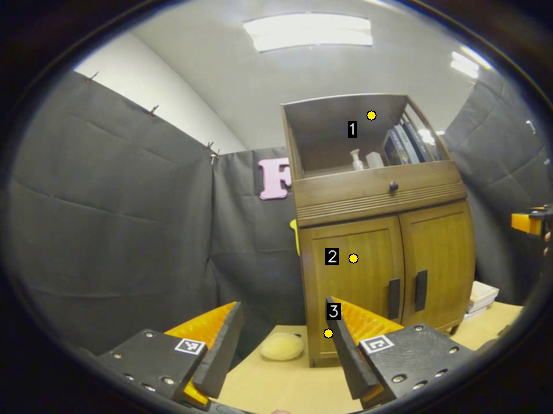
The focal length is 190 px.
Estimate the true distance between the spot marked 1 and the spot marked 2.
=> 0.709 m.
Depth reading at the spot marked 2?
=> 0.403 m.
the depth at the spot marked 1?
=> 0.658 m.
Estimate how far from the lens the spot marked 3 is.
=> 0.366 m.
